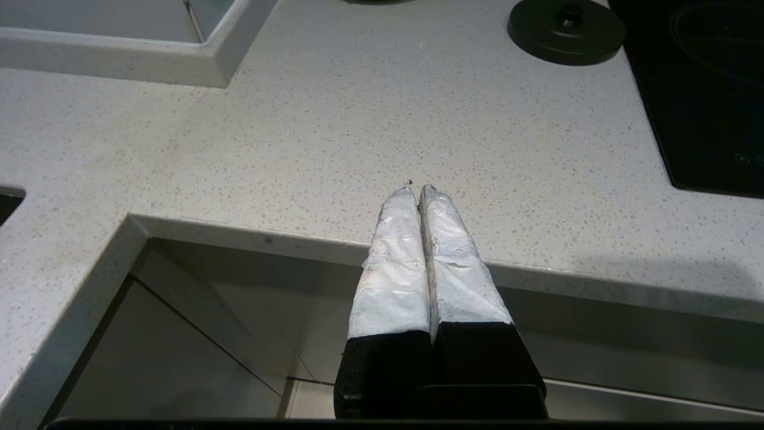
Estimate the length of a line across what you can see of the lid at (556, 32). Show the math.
True span: about 14.2 cm
Opposite edges: (508, 32), (625, 32)
Span in the image = 625 - 508 = 117 px
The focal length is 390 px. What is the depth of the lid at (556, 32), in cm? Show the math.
Distance from the camera = focal length * true span / span in the image = 390 * 14.2 / 117 = 47.3 cm
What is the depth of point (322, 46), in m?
0.482
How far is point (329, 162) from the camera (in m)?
0.377
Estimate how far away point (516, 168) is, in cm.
37.2
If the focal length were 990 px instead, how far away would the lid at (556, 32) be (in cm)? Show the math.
Distance from the camera = focal length * true span / span in the image = 990 * 14.2 / 117 = 120.2 cm
